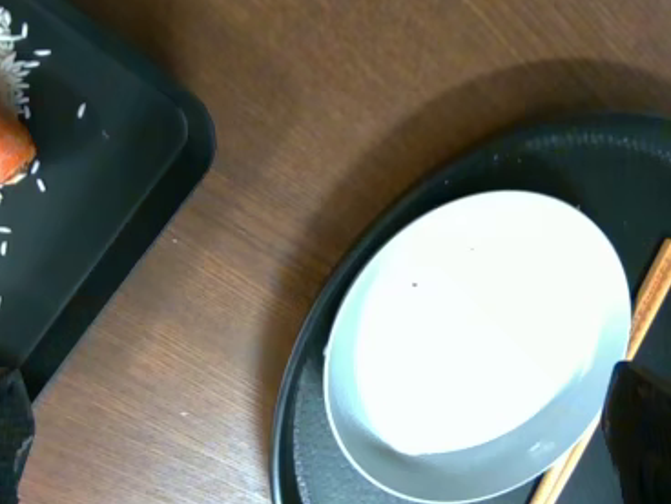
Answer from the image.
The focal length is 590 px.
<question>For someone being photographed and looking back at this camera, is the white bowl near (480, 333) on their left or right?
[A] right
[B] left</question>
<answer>[B] left</answer>
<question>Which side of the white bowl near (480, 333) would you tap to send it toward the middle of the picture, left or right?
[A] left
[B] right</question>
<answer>[B] right</answer>
